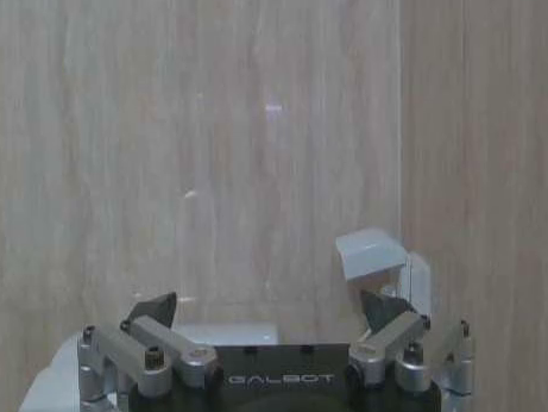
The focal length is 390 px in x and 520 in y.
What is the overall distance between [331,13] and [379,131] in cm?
20.9

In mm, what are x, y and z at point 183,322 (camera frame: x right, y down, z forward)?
(-199, 189, 837)

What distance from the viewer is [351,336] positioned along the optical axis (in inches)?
33.17

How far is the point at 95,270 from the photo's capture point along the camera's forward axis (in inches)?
32.31

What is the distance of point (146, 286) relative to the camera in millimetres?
827

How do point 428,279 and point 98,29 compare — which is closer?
point 428,279

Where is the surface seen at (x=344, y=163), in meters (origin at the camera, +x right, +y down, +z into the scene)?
(0.145, -0.068, 0.812)

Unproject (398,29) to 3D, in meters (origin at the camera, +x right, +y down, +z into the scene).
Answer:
(0.257, -0.276, 0.797)

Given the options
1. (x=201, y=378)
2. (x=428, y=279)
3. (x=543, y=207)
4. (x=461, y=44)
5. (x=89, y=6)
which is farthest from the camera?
(x=89, y=6)

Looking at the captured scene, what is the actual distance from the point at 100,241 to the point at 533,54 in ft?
2.581

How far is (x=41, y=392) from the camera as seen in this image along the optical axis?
57.8 cm

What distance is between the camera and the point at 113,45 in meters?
0.775

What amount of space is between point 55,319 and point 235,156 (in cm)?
48.4

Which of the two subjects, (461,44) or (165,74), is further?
(165,74)

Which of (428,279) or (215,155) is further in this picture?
(215,155)

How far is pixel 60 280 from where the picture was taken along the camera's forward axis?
820mm

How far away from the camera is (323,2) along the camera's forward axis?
0.784 metres

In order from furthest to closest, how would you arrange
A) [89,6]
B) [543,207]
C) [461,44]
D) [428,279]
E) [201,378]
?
[89,6] → [428,279] → [461,44] → [543,207] → [201,378]

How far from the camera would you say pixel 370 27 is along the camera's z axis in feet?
2.598

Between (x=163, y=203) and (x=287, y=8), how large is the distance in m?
0.399

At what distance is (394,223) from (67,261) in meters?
0.708

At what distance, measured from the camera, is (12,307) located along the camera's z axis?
2.699 ft

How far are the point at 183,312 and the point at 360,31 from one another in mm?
583
